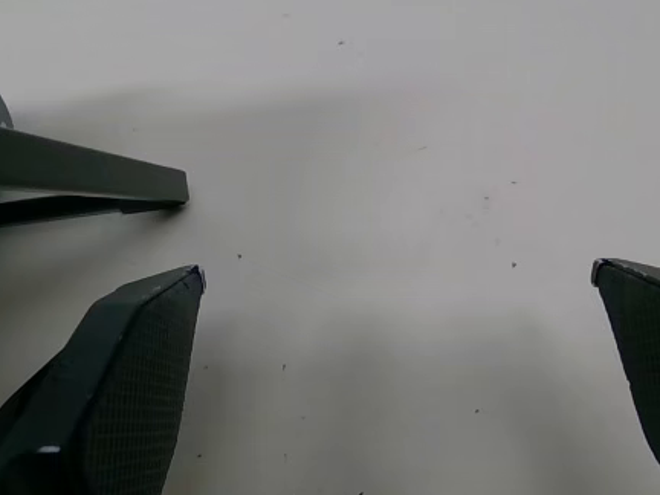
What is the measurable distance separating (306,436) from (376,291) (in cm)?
3.9

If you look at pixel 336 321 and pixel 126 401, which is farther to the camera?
pixel 336 321

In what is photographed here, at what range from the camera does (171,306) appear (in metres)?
0.09

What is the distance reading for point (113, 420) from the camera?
0.220 feet

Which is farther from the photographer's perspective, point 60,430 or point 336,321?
point 336,321

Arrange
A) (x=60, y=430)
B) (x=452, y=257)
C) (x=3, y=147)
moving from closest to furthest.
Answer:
(x=60, y=430) < (x=3, y=147) < (x=452, y=257)

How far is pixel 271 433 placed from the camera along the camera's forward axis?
0.13 meters

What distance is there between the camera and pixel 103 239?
0.557 feet

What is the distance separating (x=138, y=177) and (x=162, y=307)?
0.07 metres

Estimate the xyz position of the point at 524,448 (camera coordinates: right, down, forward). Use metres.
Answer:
(0.038, 0.039, 0.117)

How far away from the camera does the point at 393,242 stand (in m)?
0.16

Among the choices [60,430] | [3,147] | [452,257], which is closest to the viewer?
[60,430]

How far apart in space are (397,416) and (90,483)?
75 millimetres

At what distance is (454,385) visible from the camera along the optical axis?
0.417 feet

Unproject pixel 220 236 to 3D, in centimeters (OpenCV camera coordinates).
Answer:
(-3.0, -0.3, 16.6)

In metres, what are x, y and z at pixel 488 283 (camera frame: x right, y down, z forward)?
(0.038, 0.009, 0.143)

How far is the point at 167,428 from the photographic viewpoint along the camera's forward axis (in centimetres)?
8.4

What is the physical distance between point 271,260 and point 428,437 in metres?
0.06

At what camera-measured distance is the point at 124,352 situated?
7.0cm

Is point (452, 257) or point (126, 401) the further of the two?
point (452, 257)

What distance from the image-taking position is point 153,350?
0.260ft
